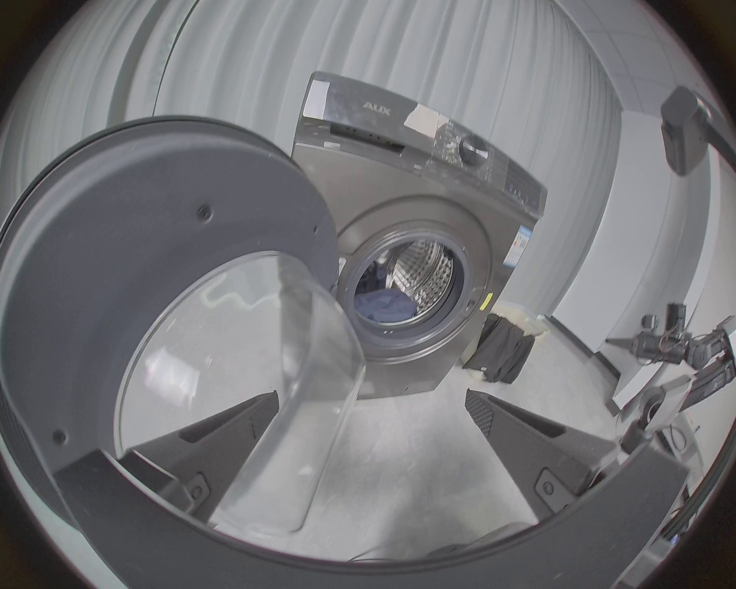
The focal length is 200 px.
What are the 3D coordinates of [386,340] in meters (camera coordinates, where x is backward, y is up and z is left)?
(-0.531, -0.124, -0.054)

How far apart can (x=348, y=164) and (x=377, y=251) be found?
6.48 inches

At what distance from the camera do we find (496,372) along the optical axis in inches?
30.29

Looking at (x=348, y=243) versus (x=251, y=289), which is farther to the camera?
(x=348, y=243)

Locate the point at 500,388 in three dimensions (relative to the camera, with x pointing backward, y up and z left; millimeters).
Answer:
(-874, -499, -707)

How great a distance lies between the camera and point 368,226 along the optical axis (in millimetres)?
354

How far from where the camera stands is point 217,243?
0.304ft

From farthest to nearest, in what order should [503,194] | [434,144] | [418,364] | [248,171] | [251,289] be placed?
[418,364]
[503,194]
[434,144]
[251,289]
[248,171]

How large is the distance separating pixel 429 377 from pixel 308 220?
69.6 centimetres

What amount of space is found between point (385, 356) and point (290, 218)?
0.488 m

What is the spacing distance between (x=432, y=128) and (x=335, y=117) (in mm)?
161

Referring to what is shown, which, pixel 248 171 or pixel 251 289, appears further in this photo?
pixel 251 289

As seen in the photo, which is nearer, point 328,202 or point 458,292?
point 328,202

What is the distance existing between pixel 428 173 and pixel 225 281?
345mm

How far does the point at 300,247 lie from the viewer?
189 mm

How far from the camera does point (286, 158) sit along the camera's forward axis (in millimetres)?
121

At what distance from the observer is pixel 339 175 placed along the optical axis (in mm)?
286

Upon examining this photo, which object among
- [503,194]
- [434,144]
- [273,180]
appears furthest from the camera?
[503,194]

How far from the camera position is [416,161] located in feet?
0.954

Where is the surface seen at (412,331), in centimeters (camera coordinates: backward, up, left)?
(-56.9, -10.9, -13.3)

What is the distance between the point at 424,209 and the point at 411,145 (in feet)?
0.403

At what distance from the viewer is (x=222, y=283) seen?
0.353ft

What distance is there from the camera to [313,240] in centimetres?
20.8
